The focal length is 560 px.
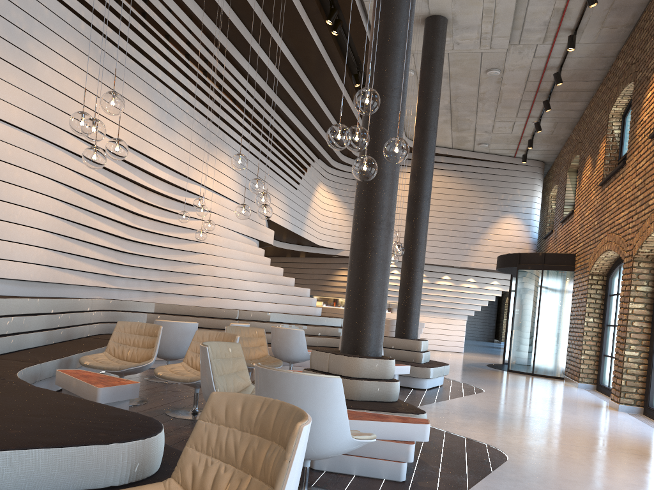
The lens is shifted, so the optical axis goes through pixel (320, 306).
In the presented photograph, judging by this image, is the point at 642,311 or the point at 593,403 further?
the point at 593,403

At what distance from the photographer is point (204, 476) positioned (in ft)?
6.46

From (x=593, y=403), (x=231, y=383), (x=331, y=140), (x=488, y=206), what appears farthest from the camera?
(x=488, y=206)

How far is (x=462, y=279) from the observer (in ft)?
59.2

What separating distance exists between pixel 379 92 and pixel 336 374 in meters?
2.47

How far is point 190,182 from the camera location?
8778 mm

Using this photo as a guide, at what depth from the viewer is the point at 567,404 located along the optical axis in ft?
27.2

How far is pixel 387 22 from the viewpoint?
4.89 metres

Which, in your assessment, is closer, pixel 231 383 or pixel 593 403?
pixel 231 383

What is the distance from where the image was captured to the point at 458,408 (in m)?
6.97

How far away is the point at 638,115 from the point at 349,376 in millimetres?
6883

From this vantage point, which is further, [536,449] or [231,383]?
[536,449]

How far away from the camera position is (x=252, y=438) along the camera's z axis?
1973mm

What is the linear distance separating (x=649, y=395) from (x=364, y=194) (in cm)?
561

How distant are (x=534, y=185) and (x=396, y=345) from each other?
10483 mm

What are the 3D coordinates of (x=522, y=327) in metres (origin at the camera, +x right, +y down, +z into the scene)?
(4.62, 0.50, 12.87)

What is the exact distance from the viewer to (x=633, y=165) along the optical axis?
8524 millimetres

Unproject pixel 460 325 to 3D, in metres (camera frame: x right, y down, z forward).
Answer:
(4.67, 0.66, 18.74)

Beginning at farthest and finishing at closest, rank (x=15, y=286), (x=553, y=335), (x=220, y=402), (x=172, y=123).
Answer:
(x=553, y=335)
(x=172, y=123)
(x=15, y=286)
(x=220, y=402)

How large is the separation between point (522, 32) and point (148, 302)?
308 inches

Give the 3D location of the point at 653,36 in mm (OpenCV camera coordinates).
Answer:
(4827, -3911, 8173)

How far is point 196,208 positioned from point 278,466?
21.0ft

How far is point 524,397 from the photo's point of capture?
8705 millimetres
